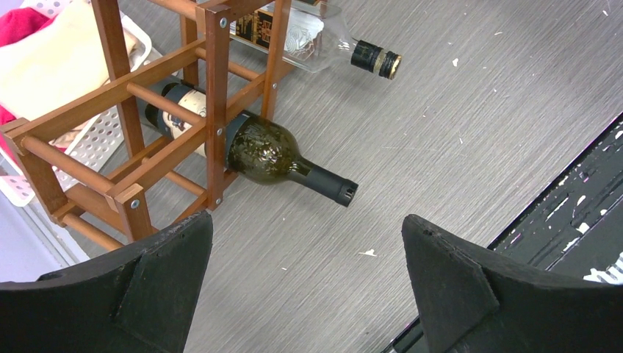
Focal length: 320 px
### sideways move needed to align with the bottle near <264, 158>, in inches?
left: 1.9 inches

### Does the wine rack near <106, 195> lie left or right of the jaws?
left

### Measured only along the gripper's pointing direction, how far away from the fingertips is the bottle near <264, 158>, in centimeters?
16.3 centimeters

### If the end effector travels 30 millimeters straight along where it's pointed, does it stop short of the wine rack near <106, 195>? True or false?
true

